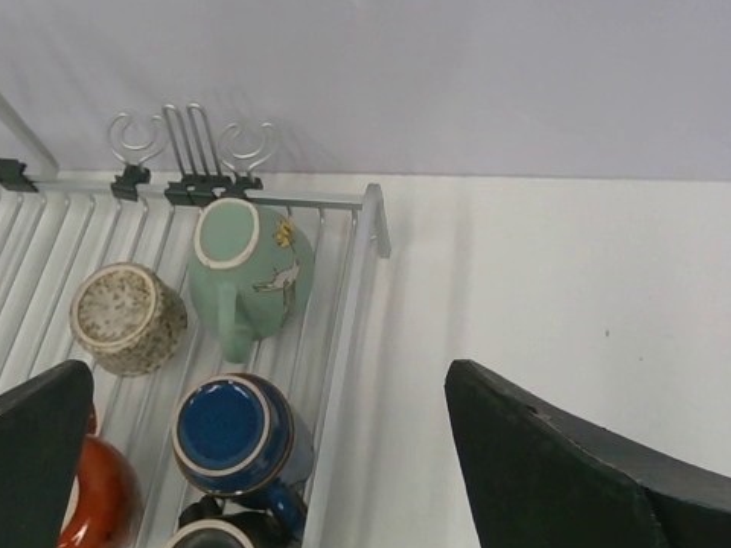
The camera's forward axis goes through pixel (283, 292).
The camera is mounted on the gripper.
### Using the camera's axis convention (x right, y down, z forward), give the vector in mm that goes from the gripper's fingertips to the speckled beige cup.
(-95, -3, 232)

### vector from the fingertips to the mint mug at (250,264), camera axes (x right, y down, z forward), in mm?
(-16, -37, 208)

